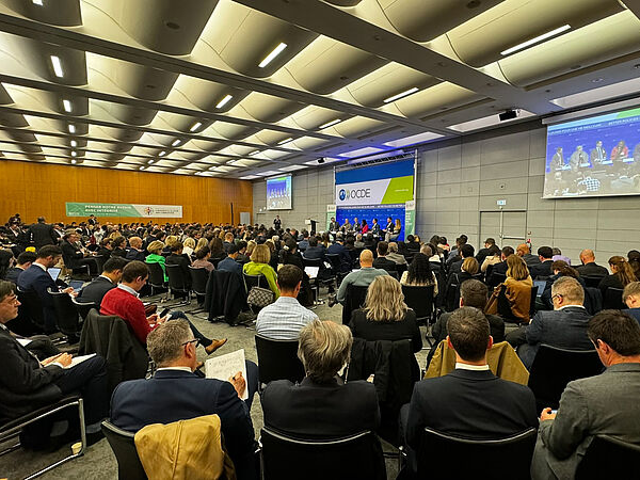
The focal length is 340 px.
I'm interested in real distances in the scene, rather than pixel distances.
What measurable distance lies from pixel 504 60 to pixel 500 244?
5.88 meters

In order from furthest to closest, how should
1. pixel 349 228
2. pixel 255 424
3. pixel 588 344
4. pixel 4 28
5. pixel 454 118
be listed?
pixel 349 228
pixel 454 118
pixel 4 28
pixel 255 424
pixel 588 344

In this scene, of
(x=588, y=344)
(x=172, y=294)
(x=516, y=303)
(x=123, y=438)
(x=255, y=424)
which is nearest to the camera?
(x=123, y=438)

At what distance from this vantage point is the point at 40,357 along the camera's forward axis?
301cm

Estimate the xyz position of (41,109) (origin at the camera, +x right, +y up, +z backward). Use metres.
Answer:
(-7.27, 3.45, -9.72)

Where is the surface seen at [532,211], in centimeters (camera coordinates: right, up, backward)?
(617, 82, -938)

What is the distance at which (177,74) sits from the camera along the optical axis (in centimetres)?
710

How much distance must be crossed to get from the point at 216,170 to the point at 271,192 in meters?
3.72

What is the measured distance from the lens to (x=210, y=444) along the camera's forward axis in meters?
1.25

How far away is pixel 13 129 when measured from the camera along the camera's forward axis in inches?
459

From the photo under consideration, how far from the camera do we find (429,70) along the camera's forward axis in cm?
619

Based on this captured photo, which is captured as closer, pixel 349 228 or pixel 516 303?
pixel 516 303

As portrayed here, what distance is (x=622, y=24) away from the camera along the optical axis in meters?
4.80

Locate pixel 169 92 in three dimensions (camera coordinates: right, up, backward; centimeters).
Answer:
(-337, 335, -810)

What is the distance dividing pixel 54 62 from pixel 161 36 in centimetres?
280

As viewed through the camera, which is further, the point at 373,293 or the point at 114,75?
the point at 114,75

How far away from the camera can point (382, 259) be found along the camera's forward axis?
5.76 m

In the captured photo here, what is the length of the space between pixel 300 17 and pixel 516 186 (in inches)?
320

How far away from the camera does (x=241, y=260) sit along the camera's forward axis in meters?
6.08

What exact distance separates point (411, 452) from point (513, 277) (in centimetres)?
290

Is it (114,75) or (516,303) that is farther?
(114,75)

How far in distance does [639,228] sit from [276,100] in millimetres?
9164

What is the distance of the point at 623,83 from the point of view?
7009 millimetres
